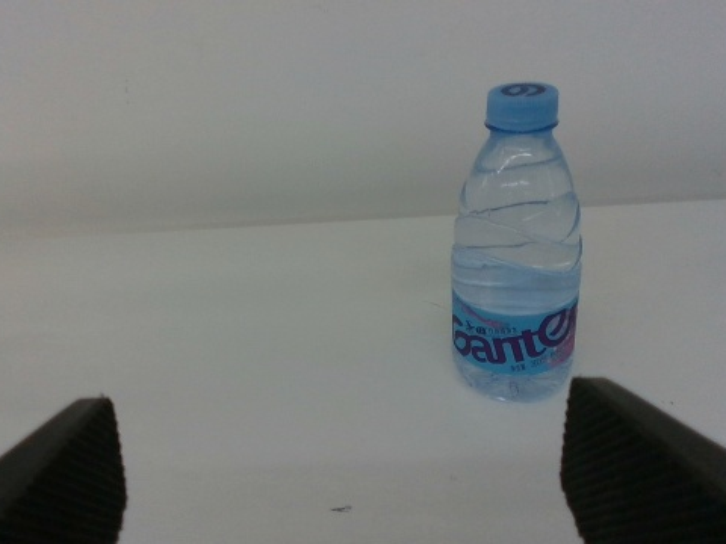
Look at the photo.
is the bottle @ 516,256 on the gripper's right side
yes
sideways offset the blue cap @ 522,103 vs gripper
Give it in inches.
3.3 in to the right
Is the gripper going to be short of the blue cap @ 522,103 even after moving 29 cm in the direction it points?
no
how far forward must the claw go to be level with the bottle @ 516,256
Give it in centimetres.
21.2 cm
